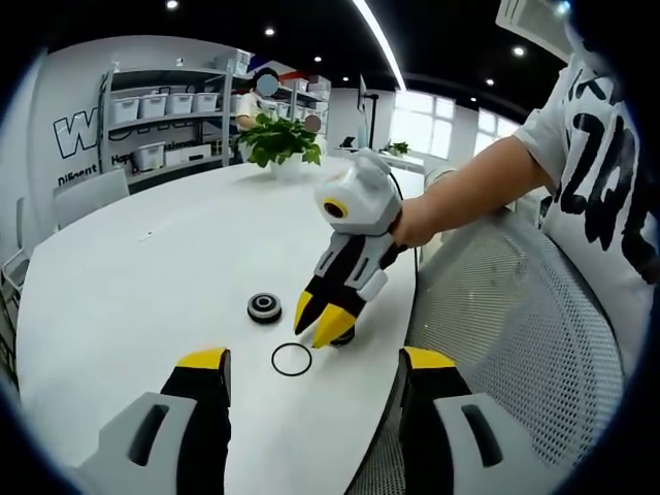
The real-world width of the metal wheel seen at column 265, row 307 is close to 0.04 m.
